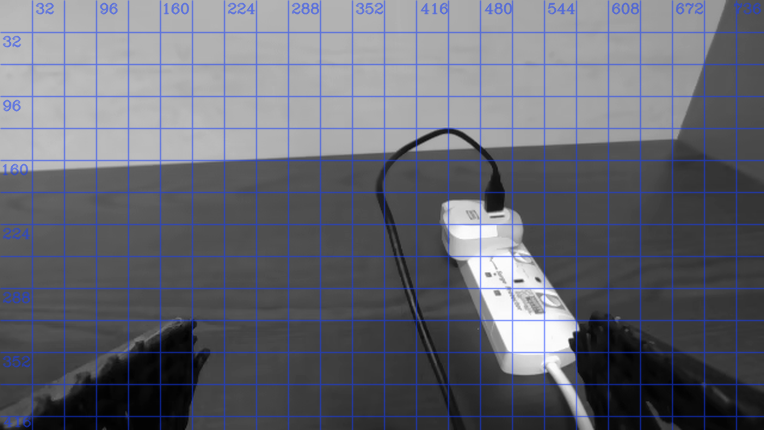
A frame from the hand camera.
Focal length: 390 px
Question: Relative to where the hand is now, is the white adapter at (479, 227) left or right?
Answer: right

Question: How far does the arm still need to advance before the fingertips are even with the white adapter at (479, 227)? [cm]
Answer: 23.3 cm

